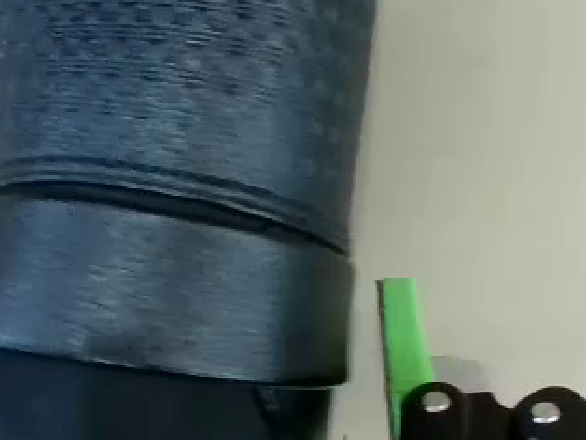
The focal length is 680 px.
deeper of the point at (502, 34) and the point at (161, 105)	point at (502, 34)
the point at (450, 123) to the point at (502, 34) dist (centimeters)	2.6
est. distance the point at (161, 105) to the point at (320, 407) (centimeters)	5.4
depth at the point at (320, 407) (centimeters)	10.8
the point at (495, 431) camera distance (centimeters)	11.2
